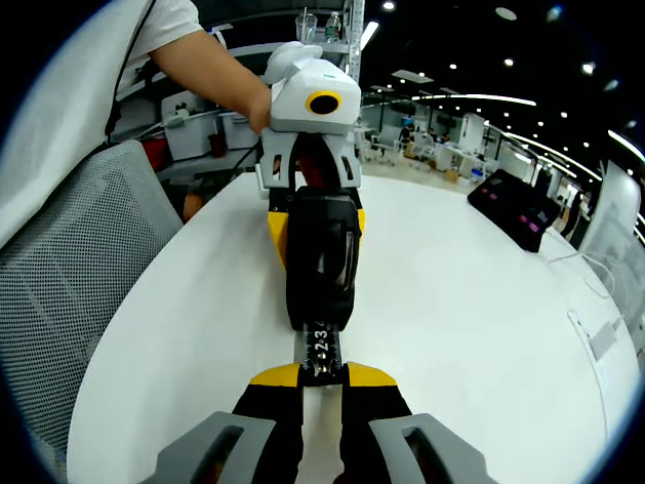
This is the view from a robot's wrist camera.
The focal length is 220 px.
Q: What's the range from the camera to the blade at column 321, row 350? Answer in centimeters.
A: Around 11.7 cm
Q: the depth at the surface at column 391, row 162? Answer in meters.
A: Around 4.028 m
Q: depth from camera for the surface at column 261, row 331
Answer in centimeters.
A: Around 15.2 cm
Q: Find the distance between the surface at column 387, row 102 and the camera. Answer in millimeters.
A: Around 4567 mm
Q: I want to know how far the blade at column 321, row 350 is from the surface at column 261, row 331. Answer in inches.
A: Around 2.3 in
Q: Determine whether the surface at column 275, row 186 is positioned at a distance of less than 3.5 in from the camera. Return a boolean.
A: False
